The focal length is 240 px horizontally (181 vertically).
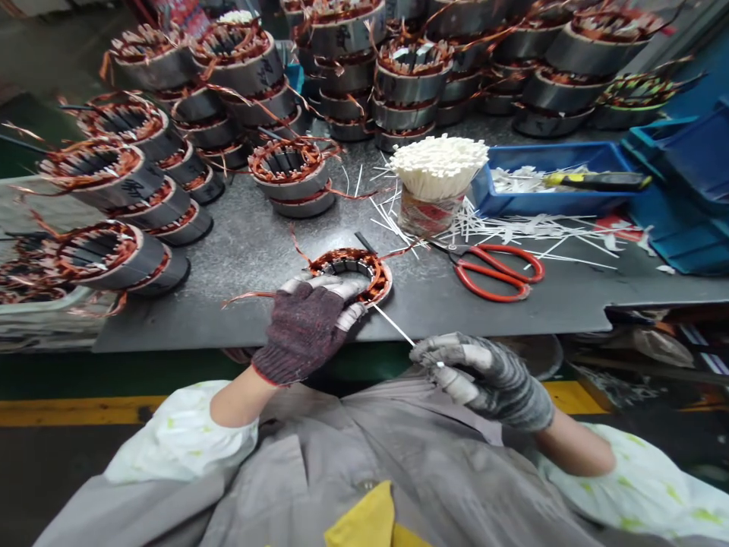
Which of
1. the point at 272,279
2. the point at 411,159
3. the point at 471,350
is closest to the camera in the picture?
the point at 471,350

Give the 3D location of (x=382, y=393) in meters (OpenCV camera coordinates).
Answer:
(0.030, 0.285, 0.437)

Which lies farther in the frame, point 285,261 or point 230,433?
point 285,261

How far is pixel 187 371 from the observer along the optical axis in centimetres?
118.0

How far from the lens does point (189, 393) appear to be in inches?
10.34

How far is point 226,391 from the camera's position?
0.782 feet

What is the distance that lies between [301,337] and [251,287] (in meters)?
0.187

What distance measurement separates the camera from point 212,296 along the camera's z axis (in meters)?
0.358

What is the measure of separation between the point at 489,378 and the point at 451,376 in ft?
0.098

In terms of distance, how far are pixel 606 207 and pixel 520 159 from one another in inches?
6.60

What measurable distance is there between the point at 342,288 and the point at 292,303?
5.7 centimetres

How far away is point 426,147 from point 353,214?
17.6cm

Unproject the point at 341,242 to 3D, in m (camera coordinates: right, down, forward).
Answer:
(-0.042, -0.069, 0.406)

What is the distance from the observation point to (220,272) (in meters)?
0.381

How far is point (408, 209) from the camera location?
0.356 meters

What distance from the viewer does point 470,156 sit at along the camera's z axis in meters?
0.284

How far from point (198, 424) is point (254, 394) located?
0.067 meters

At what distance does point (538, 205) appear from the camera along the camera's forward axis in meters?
0.398

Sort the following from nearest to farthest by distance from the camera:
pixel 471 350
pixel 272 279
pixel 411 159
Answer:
pixel 471 350
pixel 411 159
pixel 272 279

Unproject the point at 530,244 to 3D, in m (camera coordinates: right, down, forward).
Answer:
(0.255, -0.059, 0.402)

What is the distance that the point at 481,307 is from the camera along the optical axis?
13.79 inches

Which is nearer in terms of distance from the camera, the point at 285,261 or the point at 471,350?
the point at 471,350
